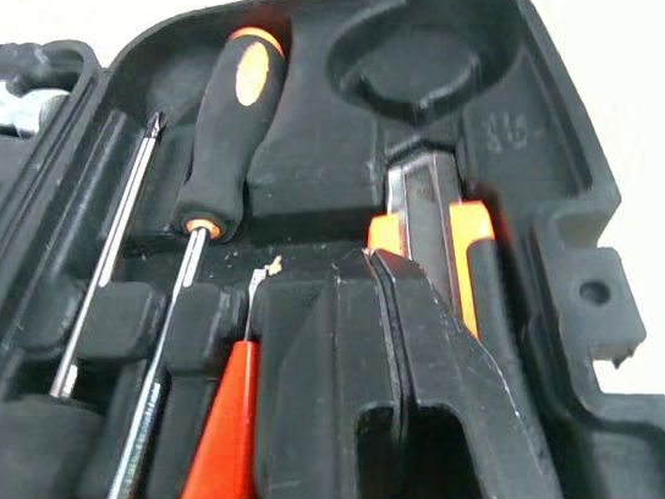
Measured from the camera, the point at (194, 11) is 7 in away.
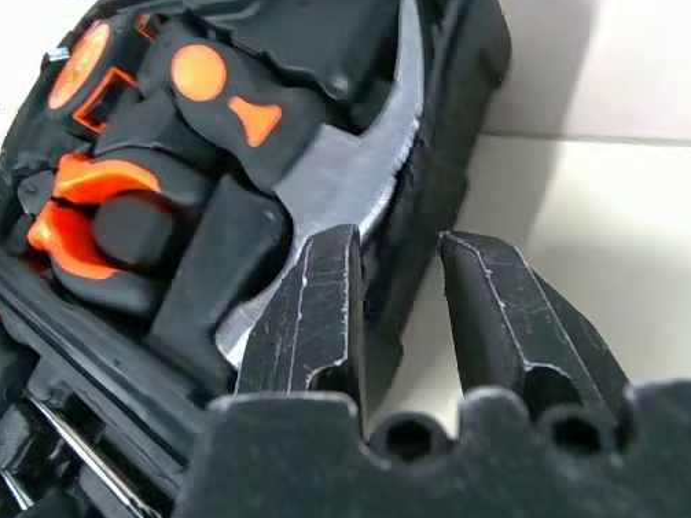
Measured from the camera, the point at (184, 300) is 7 in away.
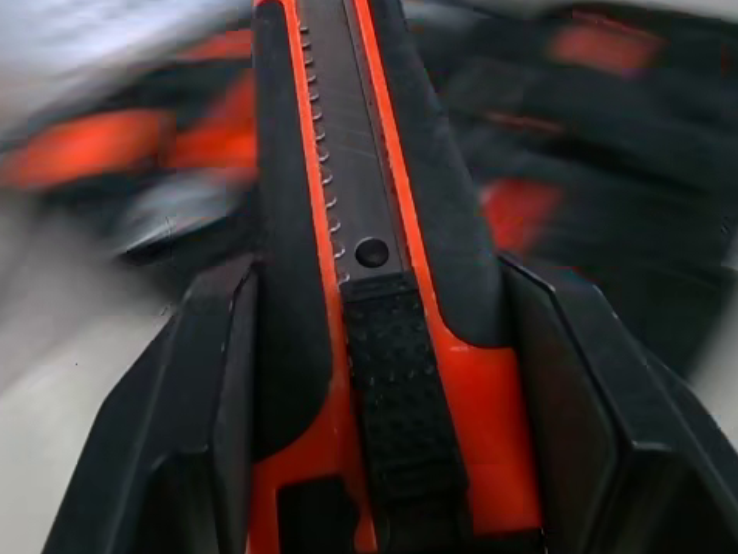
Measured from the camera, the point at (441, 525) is 3 in away.
